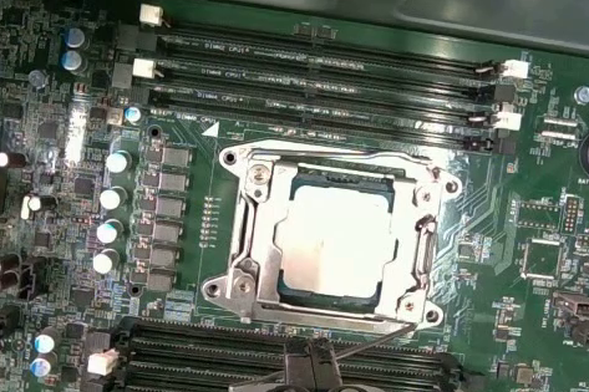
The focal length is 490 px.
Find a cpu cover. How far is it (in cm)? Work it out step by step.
Pixel: (330, 157)
Edge pixels: (230, 228), (435, 249)
Size in pixels = √((435 - 230)² + (249 - 228)²) = 206 px
Actual size ≈ 8.5 cm
Distance = focal length · actual size / size in pixels = 490 · 8.5 / 206 = 20.2 cm
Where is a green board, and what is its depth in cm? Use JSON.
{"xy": [523, 209], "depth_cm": 21.1}
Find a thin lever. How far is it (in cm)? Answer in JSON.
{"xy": [380, 340], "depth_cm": 20.8}
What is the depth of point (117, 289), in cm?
20.4
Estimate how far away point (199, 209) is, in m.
0.205
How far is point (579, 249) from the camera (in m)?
0.213
